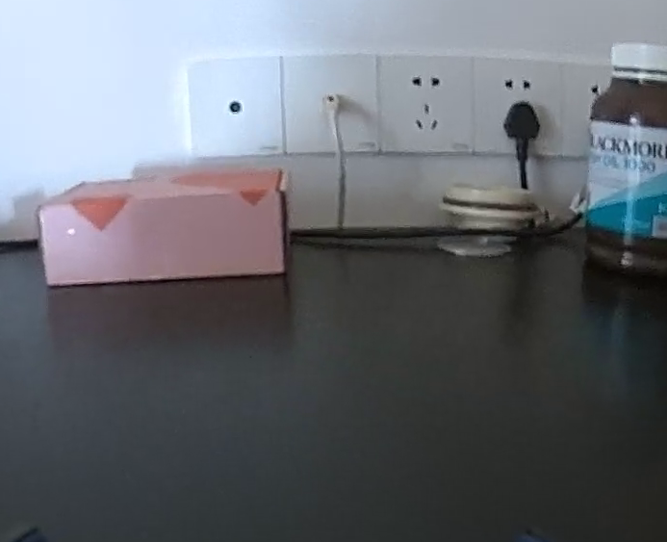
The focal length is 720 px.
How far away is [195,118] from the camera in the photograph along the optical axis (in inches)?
24.96

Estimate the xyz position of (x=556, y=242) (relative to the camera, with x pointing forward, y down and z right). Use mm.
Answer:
(601, -28, 194)

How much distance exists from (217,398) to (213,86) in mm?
403

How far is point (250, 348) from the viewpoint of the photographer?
0.356 meters

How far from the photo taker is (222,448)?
0.254 metres

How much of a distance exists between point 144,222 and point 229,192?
0.062 m

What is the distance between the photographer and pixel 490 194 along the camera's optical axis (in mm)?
586

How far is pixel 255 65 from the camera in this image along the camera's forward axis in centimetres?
62.5

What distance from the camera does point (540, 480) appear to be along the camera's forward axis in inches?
9.06

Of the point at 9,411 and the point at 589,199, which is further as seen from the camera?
the point at 589,199

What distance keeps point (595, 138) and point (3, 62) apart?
531mm

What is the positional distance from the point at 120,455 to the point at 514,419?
0.154m

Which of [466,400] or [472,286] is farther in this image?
[472,286]

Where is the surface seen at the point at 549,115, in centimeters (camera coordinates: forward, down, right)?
(63.5, -14.8, 20.1)

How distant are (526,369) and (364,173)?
1.158 feet

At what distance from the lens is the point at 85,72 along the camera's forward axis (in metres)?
0.625

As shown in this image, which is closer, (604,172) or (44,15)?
(604,172)

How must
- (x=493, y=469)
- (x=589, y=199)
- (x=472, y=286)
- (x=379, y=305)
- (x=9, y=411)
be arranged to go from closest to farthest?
1. (x=493, y=469)
2. (x=9, y=411)
3. (x=379, y=305)
4. (x=472, y=286)
5. (x=589, y=199)

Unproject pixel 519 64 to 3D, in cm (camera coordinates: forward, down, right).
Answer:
(62.6, -19.3, 17.2)

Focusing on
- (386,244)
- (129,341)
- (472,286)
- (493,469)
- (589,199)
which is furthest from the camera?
(386,244)

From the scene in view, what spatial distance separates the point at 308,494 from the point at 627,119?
374 millimetres

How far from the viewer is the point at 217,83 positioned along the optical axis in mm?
628

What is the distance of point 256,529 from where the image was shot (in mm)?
205
